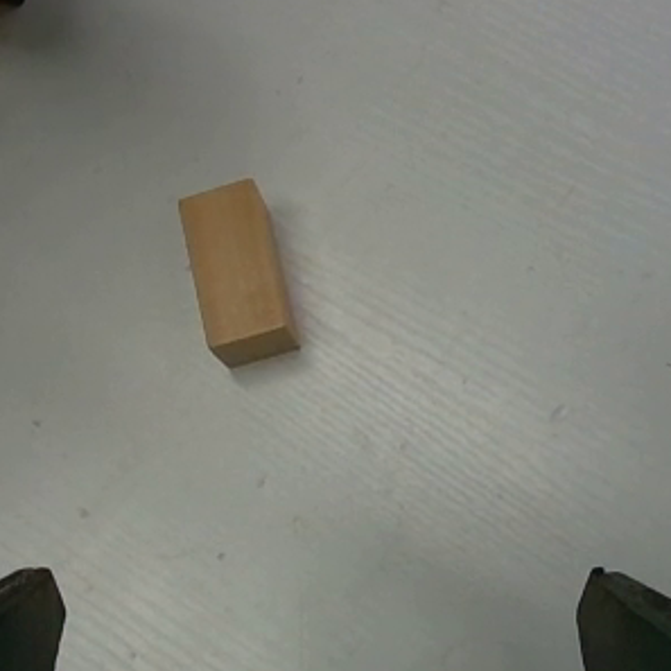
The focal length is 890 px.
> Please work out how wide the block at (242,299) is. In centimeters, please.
approximately 2.6 cm
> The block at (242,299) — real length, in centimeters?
approximately 5.3 cm
